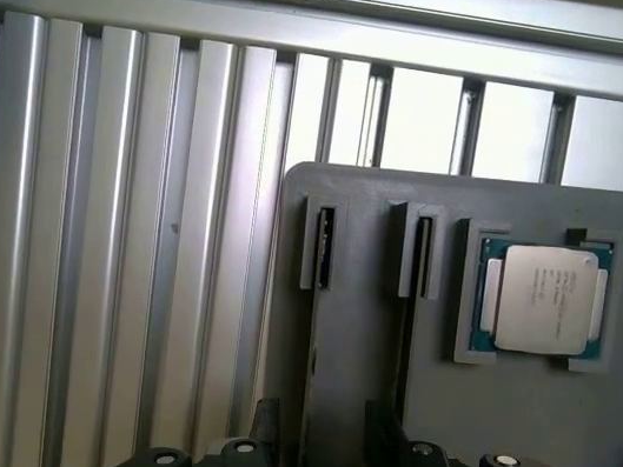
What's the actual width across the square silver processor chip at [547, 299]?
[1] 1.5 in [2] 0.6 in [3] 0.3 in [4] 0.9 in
[1]
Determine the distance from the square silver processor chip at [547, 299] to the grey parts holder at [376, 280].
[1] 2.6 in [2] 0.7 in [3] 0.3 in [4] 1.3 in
[1]
